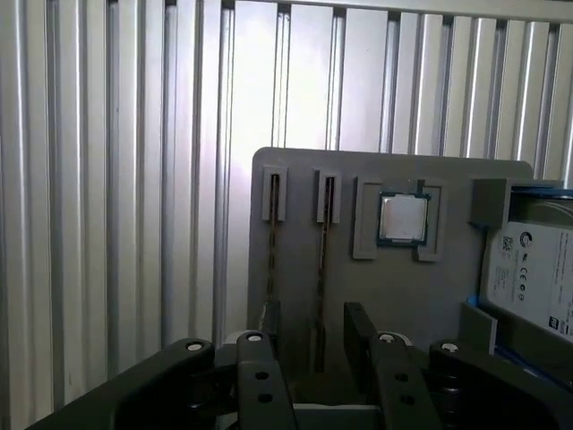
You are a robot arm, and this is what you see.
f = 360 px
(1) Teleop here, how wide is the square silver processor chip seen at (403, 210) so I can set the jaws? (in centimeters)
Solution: 3.2 cm
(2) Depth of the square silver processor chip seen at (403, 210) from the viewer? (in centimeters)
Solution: That's 24.3 cm.
